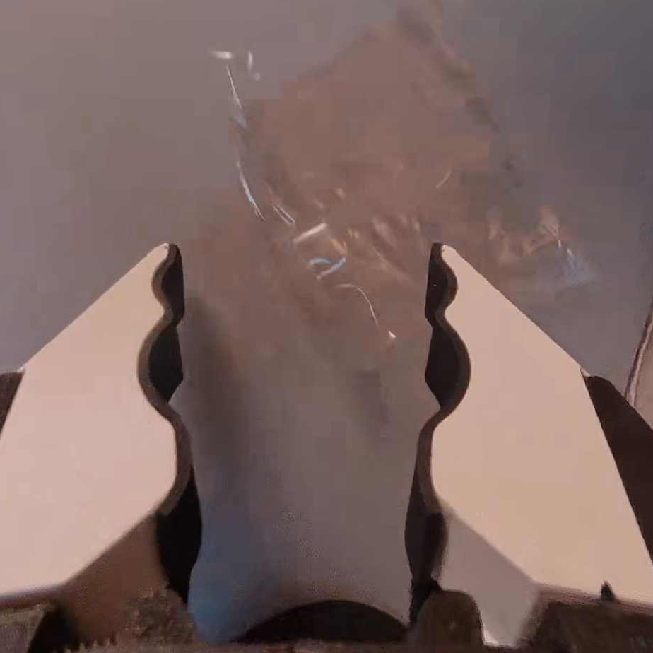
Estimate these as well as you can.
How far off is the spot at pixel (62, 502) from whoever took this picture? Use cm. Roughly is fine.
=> 7 cm
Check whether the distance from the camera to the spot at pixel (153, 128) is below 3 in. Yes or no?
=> No
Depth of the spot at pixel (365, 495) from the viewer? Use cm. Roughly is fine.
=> 18 cm
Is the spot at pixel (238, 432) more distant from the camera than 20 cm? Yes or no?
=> No
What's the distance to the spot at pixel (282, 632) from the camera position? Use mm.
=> 166 mm
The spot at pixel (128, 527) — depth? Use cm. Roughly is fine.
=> 7 cm
